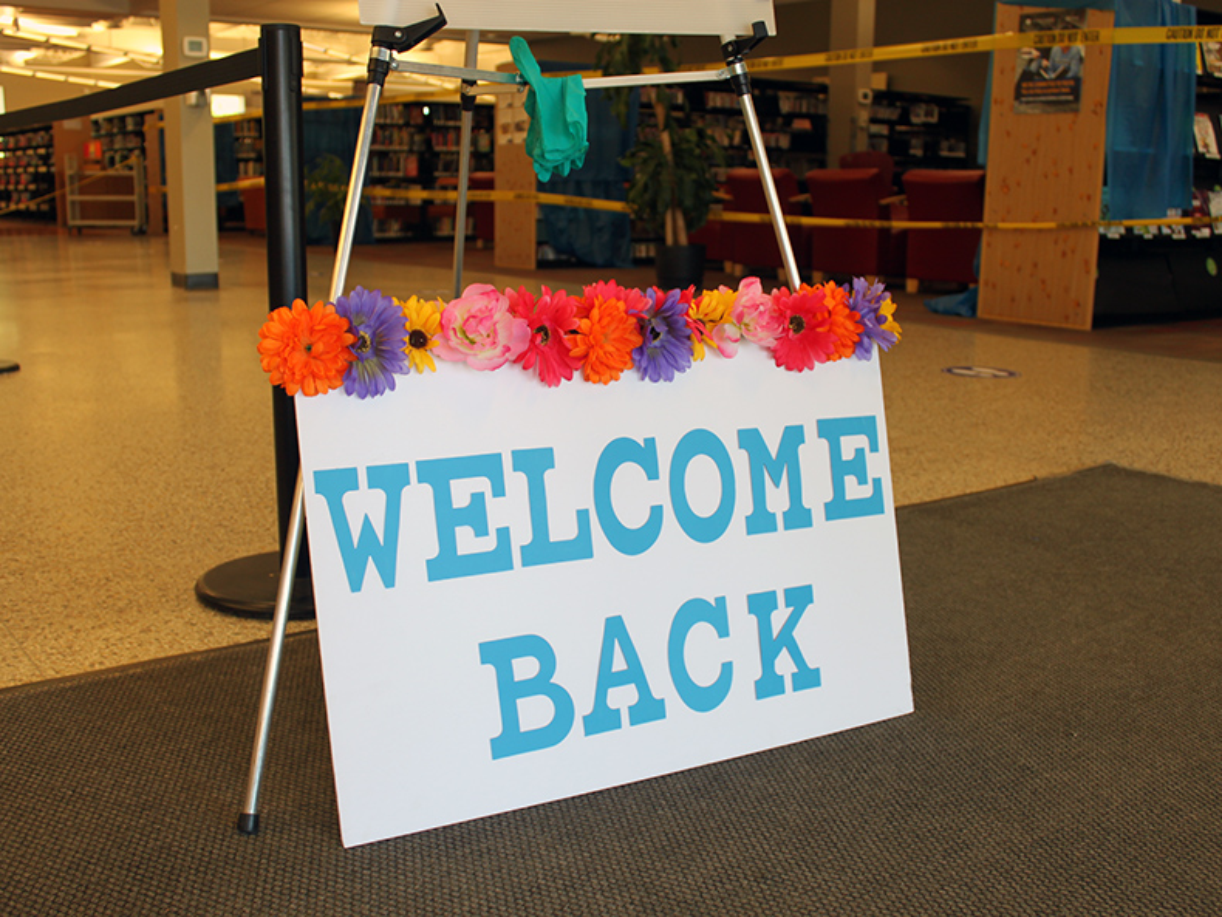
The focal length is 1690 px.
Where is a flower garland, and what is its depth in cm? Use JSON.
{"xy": [570, 333], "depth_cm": 200.8}
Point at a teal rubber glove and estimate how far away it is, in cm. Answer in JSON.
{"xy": [552, 116], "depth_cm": 210.3}
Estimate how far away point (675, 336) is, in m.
2.05
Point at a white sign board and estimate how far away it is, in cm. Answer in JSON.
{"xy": [594, 579], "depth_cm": 205.6}
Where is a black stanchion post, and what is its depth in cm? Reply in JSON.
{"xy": [283, 285], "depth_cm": 240.0}
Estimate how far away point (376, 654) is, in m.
1.94
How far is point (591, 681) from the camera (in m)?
2.04
